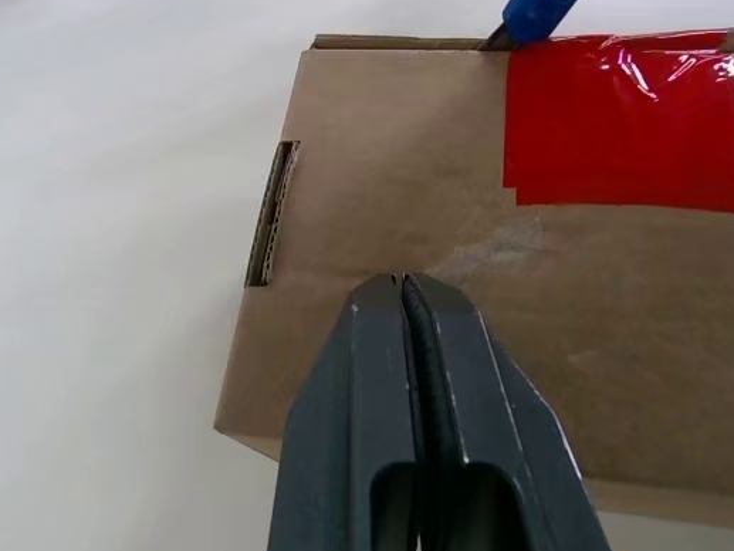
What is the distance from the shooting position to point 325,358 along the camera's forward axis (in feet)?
0.23

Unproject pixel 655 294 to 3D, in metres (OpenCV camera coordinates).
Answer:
(0.050, 0.003, 0.097)

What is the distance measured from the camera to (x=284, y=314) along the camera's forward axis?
105 millimetres

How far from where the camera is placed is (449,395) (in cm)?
6.4

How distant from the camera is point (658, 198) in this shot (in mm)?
105

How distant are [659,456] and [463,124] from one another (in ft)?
0.24

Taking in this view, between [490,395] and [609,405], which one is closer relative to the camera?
[490,395]

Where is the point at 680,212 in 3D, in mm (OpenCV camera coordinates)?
(58, -12, 103)

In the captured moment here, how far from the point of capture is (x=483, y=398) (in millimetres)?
64

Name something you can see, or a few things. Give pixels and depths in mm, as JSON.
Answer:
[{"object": "tape", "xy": [631, 125], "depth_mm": 112}]

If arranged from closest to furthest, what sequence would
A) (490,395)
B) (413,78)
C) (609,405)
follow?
(490,395)
(609,405)
(413,78)

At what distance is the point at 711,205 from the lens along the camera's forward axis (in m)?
0.10

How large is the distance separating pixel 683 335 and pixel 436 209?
0.05 m

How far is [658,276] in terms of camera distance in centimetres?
9.8

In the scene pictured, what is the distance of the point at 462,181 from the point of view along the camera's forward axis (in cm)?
11.3

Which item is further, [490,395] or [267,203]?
[267,203]

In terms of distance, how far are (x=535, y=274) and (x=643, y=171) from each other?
0.03 meters
